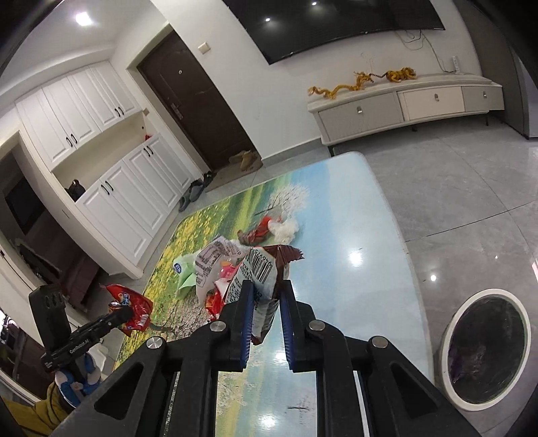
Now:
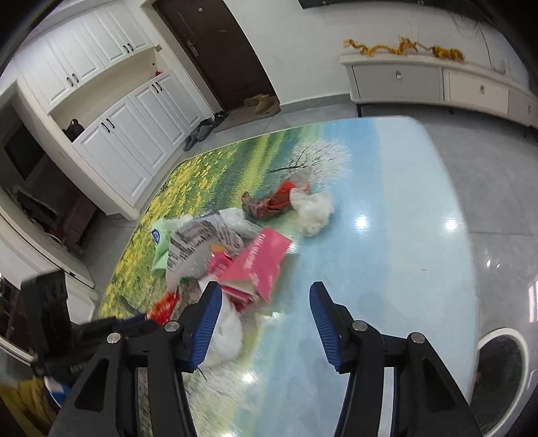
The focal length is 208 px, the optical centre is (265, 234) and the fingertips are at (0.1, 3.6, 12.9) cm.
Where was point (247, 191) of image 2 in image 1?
[241, 229]
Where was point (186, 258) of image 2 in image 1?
[207, 275]
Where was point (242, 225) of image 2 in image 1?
[240, 246]
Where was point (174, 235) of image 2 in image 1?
[197, 258]
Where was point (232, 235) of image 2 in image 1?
[235, 248]
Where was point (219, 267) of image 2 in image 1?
[228, 274]
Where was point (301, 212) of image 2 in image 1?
[276, 233]
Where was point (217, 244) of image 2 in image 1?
[224, 260]
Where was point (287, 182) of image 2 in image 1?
[266, 217]
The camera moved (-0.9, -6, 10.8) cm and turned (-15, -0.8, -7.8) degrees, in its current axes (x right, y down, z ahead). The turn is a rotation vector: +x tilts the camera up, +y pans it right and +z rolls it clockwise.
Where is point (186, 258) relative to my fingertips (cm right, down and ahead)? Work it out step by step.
Match in image 1: (207, 275)
Lens distortion: small
With the camera's turn undone = (207, 275) rotated by (15, 0.8, 7.8) degrees = (210, 212)
Parallax in y = 212 - 258 = -46 px
Pixels from centre = 212 - 234 = -22 px
Depth = (focal length × move down - pixels from centre × move ahead) / parallax = (208 × (-6) - (-22) × 10.8) / (-46) = (-1248 - (-237.6)) / (-46) = -1010.4 / (-46) = 22.0 cm
Right of the camera ≈ -8.9 cm
Down from the camera ≈ 2.7 cm
Offset = (right, down, depth) - fingertips = (-8.9, 2.7, 22.0) - (0.1, 3.6, 12.9) = (-9.0, -0.9, 9.1) cm
Would the fingertips close on that exact spot? no
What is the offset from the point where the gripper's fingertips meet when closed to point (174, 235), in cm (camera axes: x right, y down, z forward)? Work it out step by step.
Match in image 1: (197, 258)
Lens distortion: small
With the camera's turn undone = (197, 258) rotated by (15, 0.8, 7.8) degrees = (201, 194)
Parallax in y = 194 - 235 = -41 px
Pixels from centre = 194 - 234 = -40 px
Depth = (focal length × move down - pixels from centre × move ahead) / parallax = (208 × (-6) - (-40) × 10.8) / (-41) = (-1248 - (-432)) / (-41) = -816 / (-41) = 19.9 cm
Right of the camera ≈ -9.5 cm
Down from the camera ≈ 0.1 cm
Offset = (right, down, depth) - fingertips = (-9.5, 0.1, 19.9) - (0.1, 3.6, 12.9) = (-9.6, -3.5, 7.0) cm
Would the fingertips close on that exact spot? no
